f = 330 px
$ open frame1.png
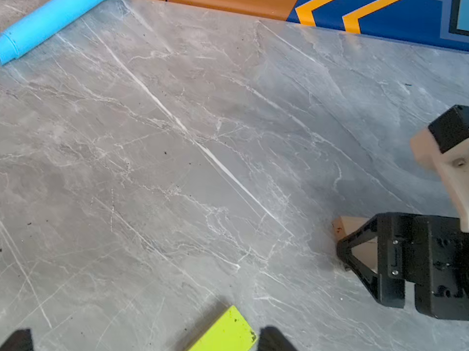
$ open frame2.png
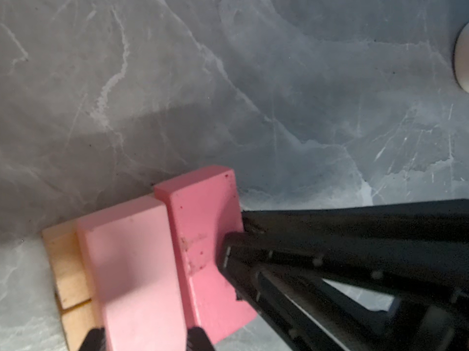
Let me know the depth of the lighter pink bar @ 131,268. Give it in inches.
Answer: 4.2 in
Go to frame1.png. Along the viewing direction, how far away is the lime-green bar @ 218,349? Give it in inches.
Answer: 10.5 in
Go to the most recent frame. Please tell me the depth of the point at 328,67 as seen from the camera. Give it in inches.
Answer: 7.9 in
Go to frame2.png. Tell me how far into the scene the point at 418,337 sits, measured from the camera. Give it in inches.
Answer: 4.4 in
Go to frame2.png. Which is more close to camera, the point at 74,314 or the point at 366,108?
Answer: the point at 74,314
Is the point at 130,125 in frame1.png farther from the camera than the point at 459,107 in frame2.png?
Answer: yes
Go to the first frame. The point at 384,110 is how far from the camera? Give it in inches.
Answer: 20.2 in
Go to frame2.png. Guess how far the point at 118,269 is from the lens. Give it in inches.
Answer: 4.0 in
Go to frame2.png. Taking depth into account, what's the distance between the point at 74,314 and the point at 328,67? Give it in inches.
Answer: 6.9 in
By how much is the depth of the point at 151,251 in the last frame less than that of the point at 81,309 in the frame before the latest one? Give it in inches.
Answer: 5.4 in
